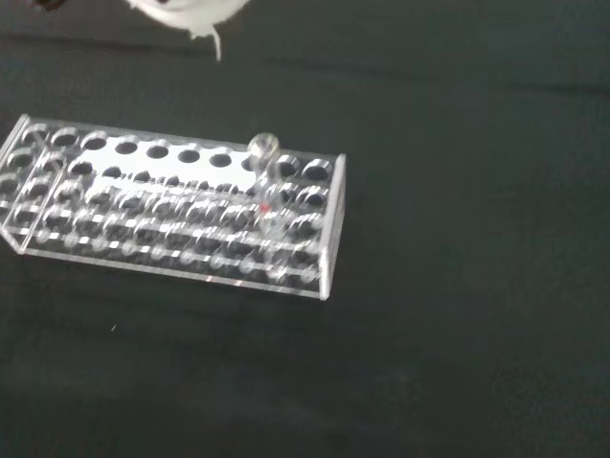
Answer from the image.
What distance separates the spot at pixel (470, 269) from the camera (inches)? 17.8 in
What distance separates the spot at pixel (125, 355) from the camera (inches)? 16.6 in
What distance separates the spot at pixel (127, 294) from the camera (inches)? 17.6 in
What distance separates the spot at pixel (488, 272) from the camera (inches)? 17.8 in
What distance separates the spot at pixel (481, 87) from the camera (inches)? 22.2 in
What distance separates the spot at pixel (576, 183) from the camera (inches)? 19.6 in
